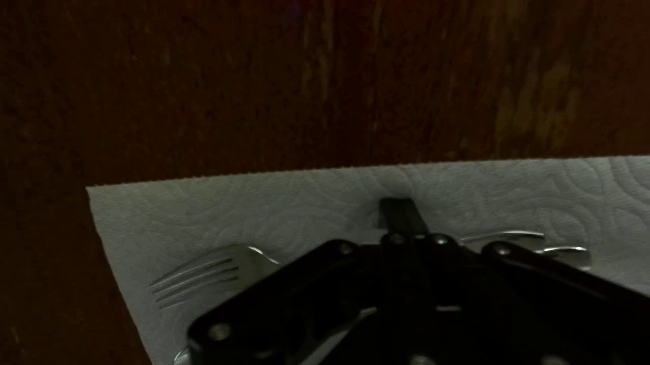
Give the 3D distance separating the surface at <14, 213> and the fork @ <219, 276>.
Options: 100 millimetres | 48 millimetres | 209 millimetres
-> 100 millimetres
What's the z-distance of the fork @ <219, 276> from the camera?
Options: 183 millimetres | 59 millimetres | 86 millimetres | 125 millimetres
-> 183 millimetres
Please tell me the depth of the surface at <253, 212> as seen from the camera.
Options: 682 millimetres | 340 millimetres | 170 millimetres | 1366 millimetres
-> 170 millimetres
